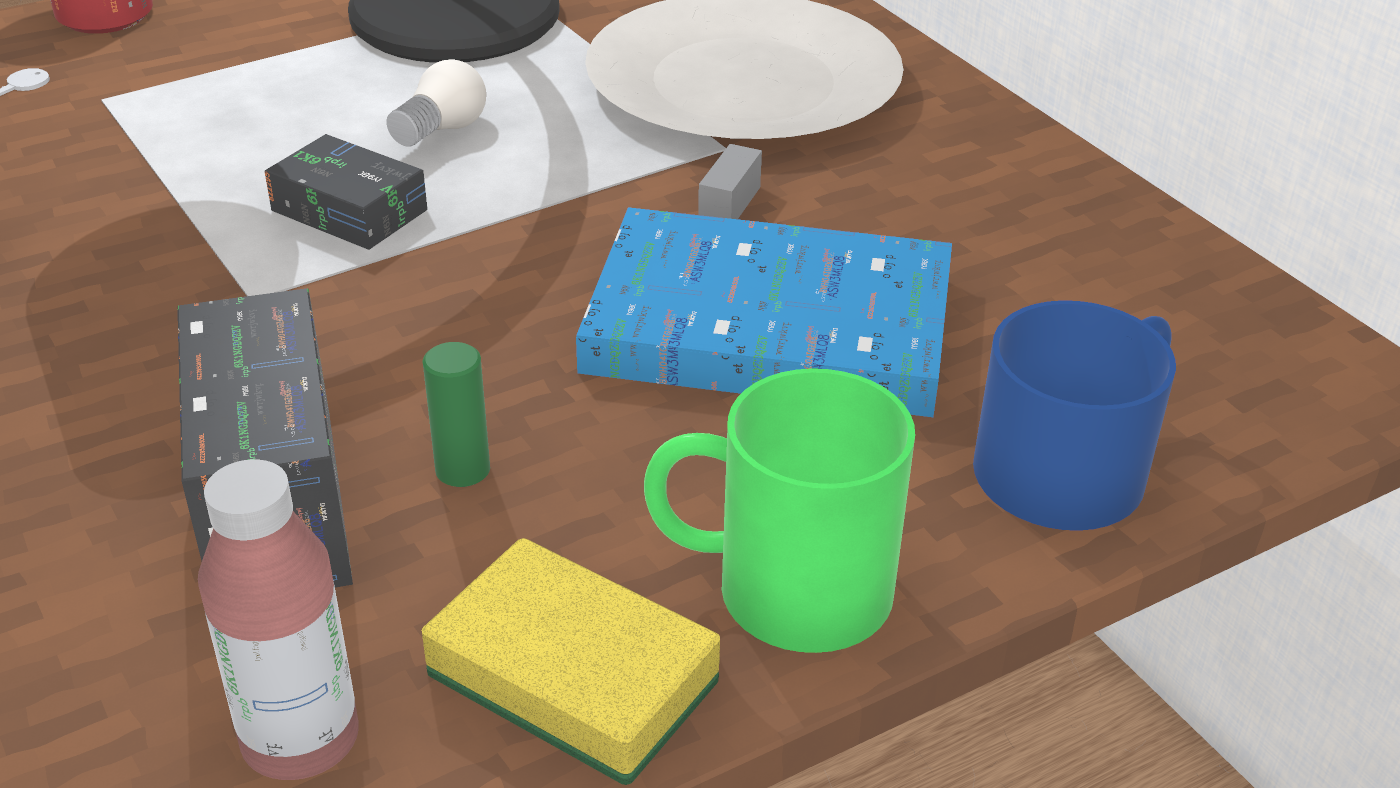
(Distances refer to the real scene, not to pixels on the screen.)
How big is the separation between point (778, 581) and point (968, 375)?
23.3 centimetres

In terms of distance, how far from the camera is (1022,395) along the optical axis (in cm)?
74.2

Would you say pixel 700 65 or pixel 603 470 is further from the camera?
pixel 700 65

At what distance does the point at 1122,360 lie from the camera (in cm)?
79.9

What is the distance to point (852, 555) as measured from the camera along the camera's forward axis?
675mm

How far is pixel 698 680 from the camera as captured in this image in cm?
67.3

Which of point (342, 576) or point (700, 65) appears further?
point (700, 65)

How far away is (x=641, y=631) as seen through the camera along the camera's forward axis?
0.678m

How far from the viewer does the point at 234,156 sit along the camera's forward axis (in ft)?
3.401

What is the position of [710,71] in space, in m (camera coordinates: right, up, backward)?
(0.007, 0.230, -1.132)

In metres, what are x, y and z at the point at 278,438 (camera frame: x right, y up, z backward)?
(-0.185, -0.019, -0.697)

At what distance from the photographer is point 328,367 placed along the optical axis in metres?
0.866

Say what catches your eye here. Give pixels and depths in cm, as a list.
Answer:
- block (730, 183): 97.1 cm
- box (259, 408): 71.3 cm

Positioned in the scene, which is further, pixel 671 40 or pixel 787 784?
pixel 787 784

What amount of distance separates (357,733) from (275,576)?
0.365ft

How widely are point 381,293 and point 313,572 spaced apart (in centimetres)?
34.6

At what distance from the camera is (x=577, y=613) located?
2.250 ft

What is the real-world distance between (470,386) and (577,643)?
0.148 meters
